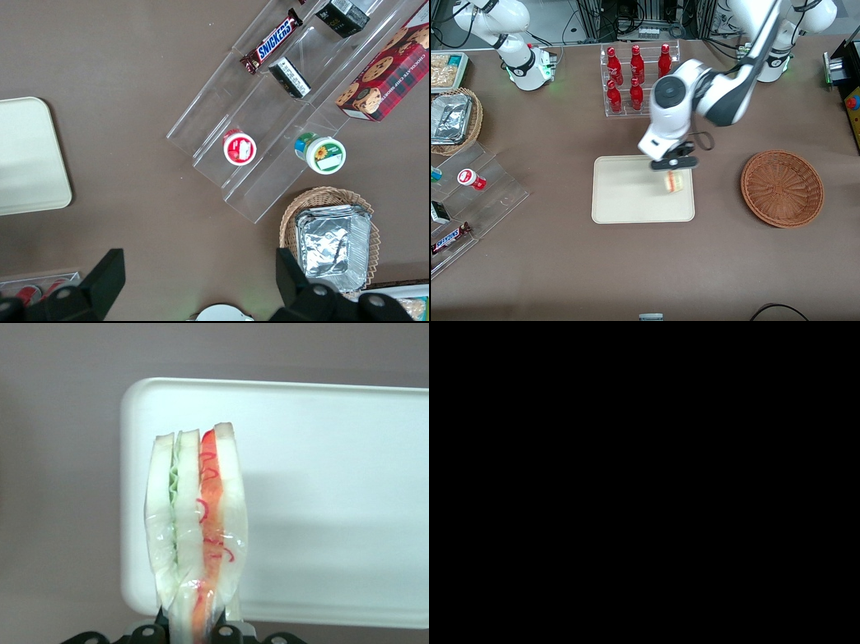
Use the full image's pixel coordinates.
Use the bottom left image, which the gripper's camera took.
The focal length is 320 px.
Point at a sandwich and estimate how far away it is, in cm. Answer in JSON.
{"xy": [196, 542], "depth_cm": 13.2}
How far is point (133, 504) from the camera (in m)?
0.36
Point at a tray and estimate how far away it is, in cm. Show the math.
Pixel: (350, 493)
Endpoints: (293, 622), (303, 383)
Apparent span = √((303 - 293)² + (622 - 383)²) = 239 px
Real span ≈ 27.2 cm
Depth = focal length · real span / apparent span = 320 · 27.2 / 239 = 36.4 cm
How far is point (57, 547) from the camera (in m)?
0.38
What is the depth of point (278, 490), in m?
0.35
